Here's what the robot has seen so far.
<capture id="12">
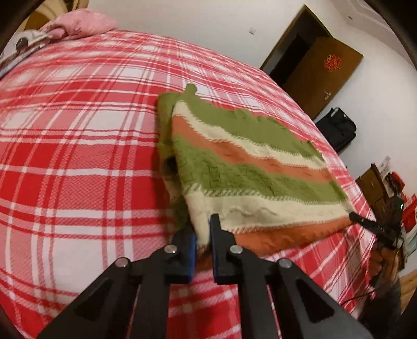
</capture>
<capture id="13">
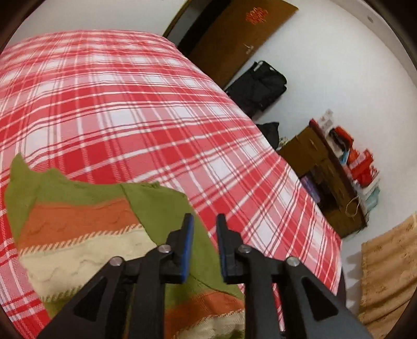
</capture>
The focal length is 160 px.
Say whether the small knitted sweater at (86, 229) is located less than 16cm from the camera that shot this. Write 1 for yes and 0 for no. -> 1
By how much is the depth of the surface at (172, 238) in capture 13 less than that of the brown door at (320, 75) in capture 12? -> 153.4cm
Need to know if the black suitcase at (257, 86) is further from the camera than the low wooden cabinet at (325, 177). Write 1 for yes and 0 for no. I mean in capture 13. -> 1
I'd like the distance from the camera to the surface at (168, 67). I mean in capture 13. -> 48.8cm
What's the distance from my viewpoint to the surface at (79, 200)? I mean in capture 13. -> 12.8cm
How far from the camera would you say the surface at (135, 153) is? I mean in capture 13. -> 22.8cm
